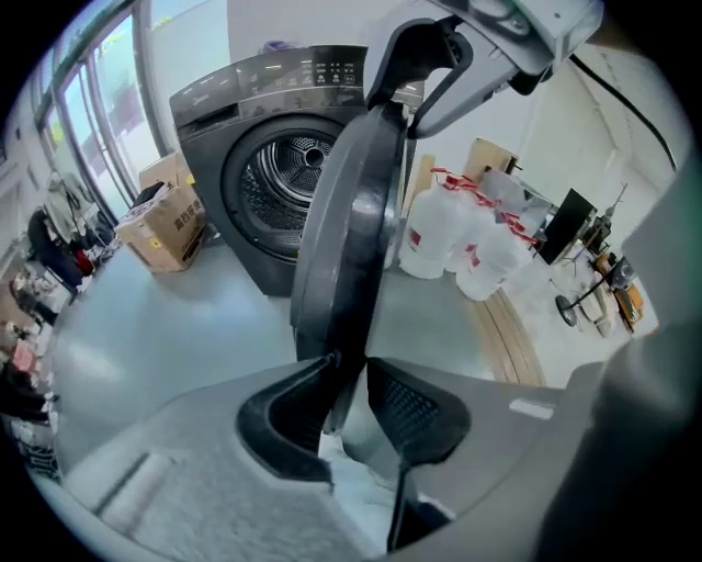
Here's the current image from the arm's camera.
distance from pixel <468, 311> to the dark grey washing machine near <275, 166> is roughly 50.6 inches
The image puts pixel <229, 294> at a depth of 31.8 inches.
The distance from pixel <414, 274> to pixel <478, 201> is 21.2 inches.
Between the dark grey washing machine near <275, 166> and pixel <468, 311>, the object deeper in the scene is pixel <468, 311>.
